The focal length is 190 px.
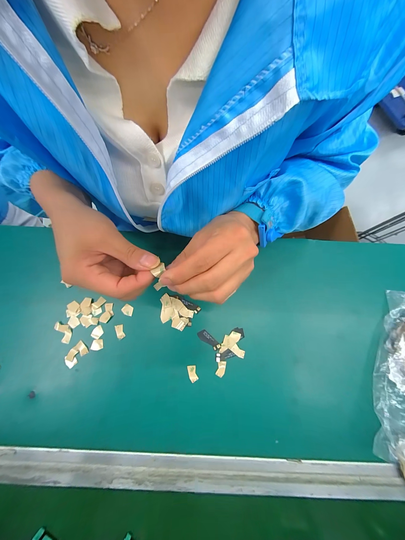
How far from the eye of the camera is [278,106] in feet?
0.408

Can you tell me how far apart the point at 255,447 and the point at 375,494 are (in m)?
0.159

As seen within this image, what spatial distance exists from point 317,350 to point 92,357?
322 mm

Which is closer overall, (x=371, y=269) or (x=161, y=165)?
(x=161, y=165)

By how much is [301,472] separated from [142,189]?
38.8 cm

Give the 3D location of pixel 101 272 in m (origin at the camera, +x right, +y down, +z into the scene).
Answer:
(-0.089, 0.002, 0.171)

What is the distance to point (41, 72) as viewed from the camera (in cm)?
11.6

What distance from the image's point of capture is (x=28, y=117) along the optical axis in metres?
0.161

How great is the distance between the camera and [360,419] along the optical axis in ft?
0.819

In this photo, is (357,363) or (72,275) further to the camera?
(357,363)

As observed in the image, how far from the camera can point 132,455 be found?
245mm

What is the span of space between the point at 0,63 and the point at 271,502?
0.536 meters

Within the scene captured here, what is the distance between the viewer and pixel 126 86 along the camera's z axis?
6.00 inches

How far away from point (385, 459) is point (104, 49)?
1.615ft

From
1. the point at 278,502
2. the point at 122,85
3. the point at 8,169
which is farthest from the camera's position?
the point at 278,502

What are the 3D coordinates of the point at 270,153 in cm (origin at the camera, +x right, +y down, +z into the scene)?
(6.7, -11.5, 19.2)

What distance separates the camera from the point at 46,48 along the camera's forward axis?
0.112m

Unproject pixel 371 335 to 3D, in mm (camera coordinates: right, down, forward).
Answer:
(248, 96, 285)

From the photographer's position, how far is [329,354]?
28.5 cm

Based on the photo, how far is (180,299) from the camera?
11.46 inches

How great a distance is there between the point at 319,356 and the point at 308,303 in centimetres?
7.7

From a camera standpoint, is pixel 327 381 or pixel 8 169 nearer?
pixel 8 169

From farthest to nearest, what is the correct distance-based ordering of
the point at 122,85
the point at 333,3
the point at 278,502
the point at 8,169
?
the point at 278,502
the point at 8,169
the point at 122,85
the point at 333,3
